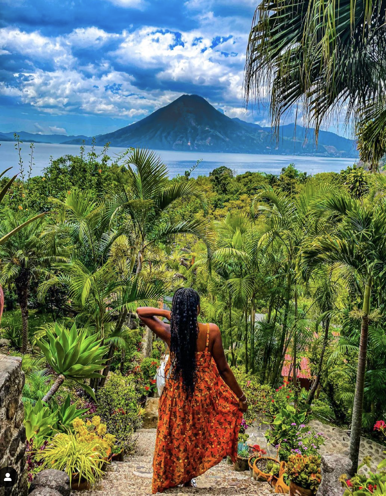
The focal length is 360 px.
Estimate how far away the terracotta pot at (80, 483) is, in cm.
271.5
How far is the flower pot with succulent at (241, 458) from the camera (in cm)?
436.7
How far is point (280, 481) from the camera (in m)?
3.326
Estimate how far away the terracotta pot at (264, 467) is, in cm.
391.0
